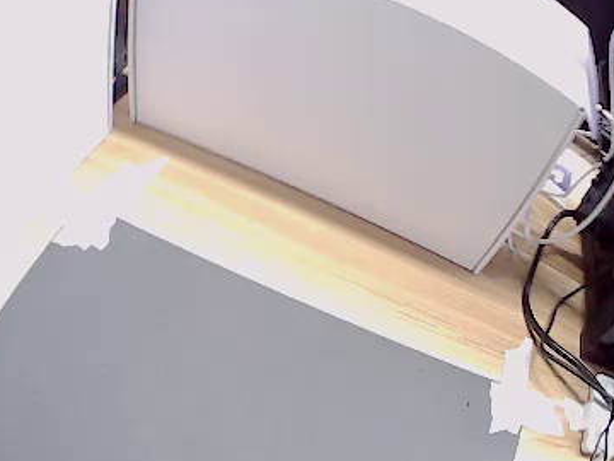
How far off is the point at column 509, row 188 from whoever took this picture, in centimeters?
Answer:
31.6 centimeters
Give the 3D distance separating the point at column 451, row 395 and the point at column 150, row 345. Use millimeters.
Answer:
212 millimeters
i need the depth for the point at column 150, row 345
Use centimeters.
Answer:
29.7 centimeters
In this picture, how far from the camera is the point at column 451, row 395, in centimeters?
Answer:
31.5 centimeters
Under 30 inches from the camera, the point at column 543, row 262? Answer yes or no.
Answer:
yes
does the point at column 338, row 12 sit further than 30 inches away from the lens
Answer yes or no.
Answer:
no
